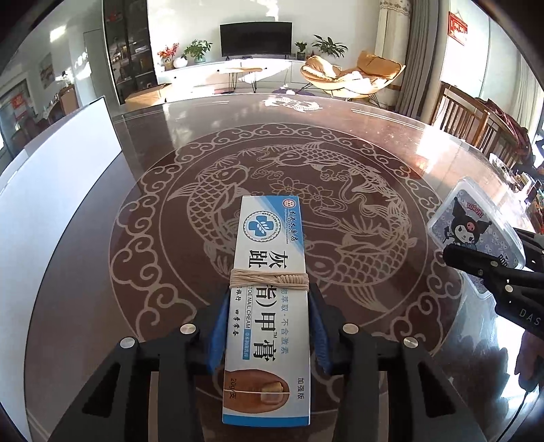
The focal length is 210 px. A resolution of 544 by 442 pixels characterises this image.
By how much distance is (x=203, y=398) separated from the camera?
0.089 meters

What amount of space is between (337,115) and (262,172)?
0.238m

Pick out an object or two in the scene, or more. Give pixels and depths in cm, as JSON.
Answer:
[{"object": "cream box", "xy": [269, 292], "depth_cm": 10.4}]

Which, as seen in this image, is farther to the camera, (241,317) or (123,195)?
(123,195)

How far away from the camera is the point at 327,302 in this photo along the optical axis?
0.126 meters

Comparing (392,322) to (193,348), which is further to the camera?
(392,322)

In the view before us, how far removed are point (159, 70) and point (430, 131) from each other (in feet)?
10.117

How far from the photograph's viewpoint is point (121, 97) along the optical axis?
6.873ft

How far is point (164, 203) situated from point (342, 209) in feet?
0.540

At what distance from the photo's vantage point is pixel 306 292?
0.347 feet

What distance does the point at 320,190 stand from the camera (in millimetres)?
190

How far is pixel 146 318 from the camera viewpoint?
11.6cm

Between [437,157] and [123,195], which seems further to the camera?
[437,157]

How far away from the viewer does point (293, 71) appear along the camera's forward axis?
1903 millimetres

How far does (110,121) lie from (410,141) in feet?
1.648

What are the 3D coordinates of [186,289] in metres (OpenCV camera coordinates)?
(-0.054, 0.036, 0.130)

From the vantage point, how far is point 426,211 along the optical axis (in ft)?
0.591

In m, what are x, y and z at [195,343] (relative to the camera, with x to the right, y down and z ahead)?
(-0.027, 0.041, 0.069)
